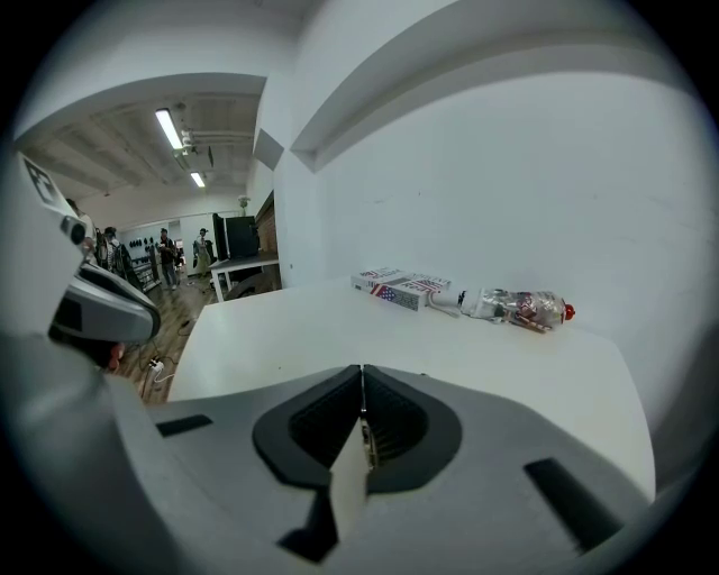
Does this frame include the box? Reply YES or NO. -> YES
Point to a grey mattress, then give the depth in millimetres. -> no grey mattress visible
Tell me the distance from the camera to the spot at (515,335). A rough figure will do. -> 232 mm
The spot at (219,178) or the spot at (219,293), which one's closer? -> the spot at (219,293)
